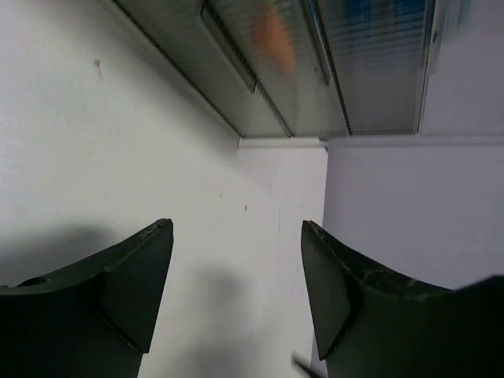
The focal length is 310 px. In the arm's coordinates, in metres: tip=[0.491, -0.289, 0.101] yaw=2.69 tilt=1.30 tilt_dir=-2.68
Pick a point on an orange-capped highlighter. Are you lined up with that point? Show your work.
Orange-capped highlighter: pixel (274, 39)
Where the gripper would land if it went straight down: (116, 219)
Offset right in the picture ≈ 0.036 m
Offset up in the picture ≈ 0.103 m
Picture right, in the arm's axes = (cos(yaw), sin(yaw)) = (cos(2.69), sin(2.69)) = (-0.900, 0.436)
Picture up, in the arm's axes = (-sin(yaw), cos(yaw)) = (-0.436, -0.900)
Move = offset right × picture right + offset up × picture up = 0.036 × (-0.900, 0.436) + 0.103 × (-0.436, -0.900) = (-0.077, -0.077) m
New position = tip + move = (0.491, -0.289) + (-0.077, -0.077) = (0.414, -0.366) m
Distance to move = √((-0.077)² + (-0.077)²) = 0.109 m
Lined up (within 0.02 m)? 0.109 ≥ 0.02, so no
